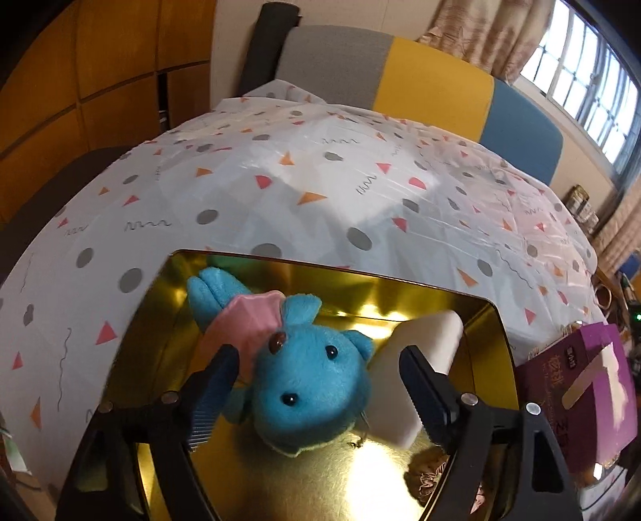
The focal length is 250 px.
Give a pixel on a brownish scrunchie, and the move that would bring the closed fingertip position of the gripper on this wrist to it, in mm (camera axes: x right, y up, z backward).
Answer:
(429, 477), offset (81, -109, 9)

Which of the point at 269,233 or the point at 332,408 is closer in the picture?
the point at 332,408

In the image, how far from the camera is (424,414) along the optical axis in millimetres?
76

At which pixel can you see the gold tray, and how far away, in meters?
[401,289], 0.183 meters

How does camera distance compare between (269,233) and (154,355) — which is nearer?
(154,355)

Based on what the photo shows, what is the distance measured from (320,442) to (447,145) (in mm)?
796

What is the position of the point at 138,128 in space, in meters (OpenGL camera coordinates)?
(-0.726, 0.613, -0.651)

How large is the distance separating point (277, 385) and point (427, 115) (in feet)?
2.881

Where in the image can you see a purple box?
(577, 385)

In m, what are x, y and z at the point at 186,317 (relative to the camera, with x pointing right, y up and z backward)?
(-0.112, -0.032, -0.186)

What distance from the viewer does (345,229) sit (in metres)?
0.266

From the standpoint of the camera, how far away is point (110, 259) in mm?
209

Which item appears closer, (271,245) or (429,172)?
(271,245)

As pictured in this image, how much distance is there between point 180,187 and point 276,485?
1.145ft

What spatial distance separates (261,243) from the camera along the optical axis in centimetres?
24.2

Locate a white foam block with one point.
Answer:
[389, 387]

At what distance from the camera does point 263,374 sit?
0.113 meters

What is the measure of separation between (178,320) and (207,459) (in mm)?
115

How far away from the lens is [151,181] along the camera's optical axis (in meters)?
0.291

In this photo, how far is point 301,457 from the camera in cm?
13.5

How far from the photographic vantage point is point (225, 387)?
0.089 meters

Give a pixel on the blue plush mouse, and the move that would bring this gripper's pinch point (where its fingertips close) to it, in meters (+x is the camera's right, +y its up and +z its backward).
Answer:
[309,385], offset (-0.004, -0.015, 0.021)
